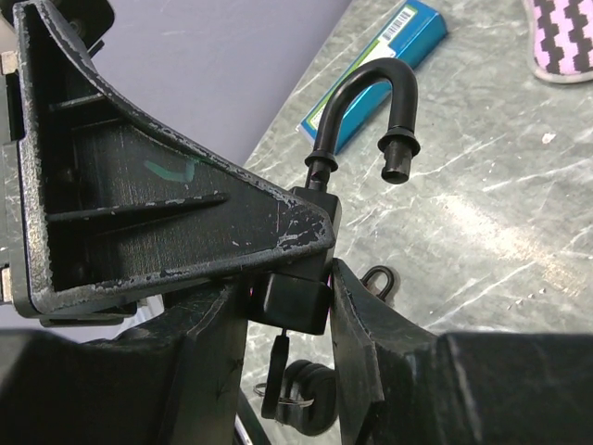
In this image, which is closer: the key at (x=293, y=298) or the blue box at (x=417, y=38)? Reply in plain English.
Should be the key.
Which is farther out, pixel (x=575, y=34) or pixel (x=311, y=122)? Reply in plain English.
Pixel (x=311, y=122) is further away.
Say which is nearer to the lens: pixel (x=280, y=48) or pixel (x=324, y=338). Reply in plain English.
It's pixel (x=324, y=338).
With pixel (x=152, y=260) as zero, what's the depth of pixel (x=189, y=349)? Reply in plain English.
-3.9 centimetres, approximately.
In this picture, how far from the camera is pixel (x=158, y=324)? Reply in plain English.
It's 8.0 centimetres away.
